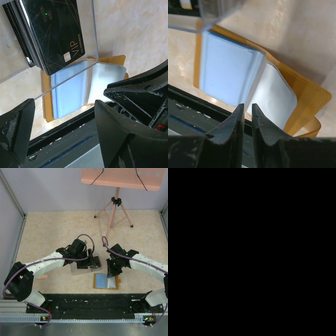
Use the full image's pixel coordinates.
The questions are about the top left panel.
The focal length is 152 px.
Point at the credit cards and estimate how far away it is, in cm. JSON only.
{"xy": [52, 35], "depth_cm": 15.5}
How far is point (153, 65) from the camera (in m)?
0.409
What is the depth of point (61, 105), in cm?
26.4
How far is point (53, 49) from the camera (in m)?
0.163
